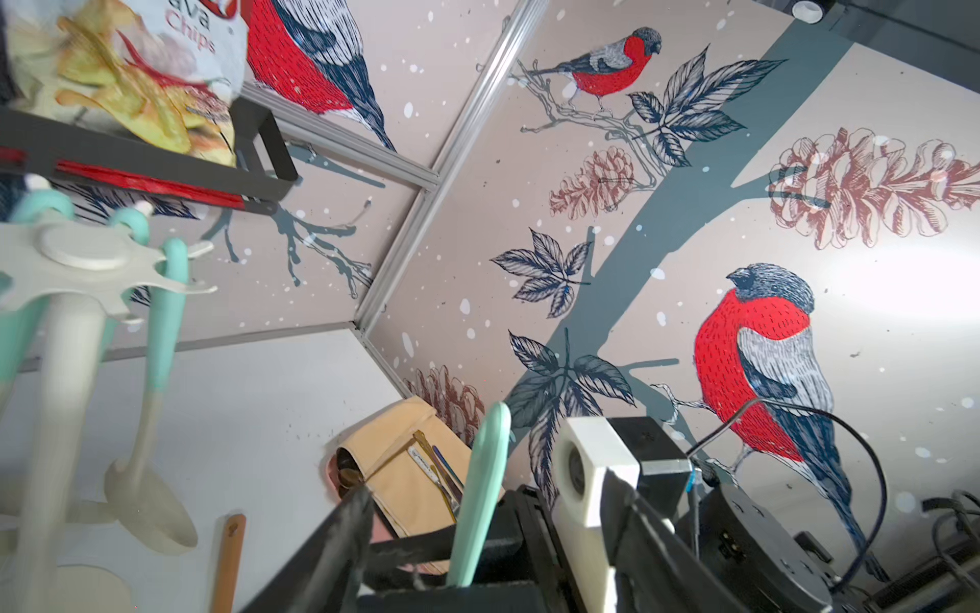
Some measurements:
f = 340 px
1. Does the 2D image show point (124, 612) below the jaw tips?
Yes.
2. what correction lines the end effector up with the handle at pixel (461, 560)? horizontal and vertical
Move 0.011 m to the left and 0.063 m down to align with the handle at pixel (461, 560).
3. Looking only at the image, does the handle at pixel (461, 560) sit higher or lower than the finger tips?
In the image, the handle at pixel (461, 560) appears lower than the finger tips.
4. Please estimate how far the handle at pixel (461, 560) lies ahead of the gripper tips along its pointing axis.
That'd be 0.018 m.
